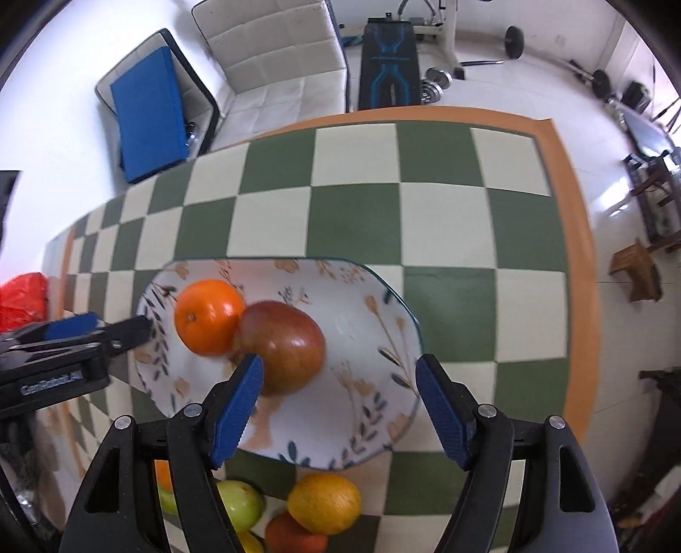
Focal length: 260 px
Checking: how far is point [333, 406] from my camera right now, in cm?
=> I'd say 18.7 centimeters.
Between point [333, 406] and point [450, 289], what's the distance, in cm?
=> Somewhere around 12.8 centimeters.
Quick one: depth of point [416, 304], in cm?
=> I'd say 19.5 centimeters.
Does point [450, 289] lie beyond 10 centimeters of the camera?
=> yes
